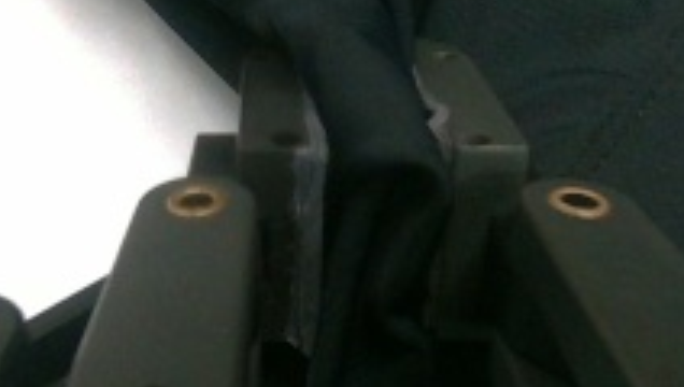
**How much extra distance from the camera does the point at (253, 17) have compared with the point at (585, 378)? Report lengths in cm.**
The point at (253, 17) sits 4.3 centimetres further back.

**Estimate depth: the black garment at (379, 104). Report lengths in cm.**
Roughly 8.5 centimetres.

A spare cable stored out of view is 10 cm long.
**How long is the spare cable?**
10 cm

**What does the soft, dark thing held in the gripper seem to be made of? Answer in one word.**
Fabric

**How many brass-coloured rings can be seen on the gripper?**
Two

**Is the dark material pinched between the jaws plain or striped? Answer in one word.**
Plain

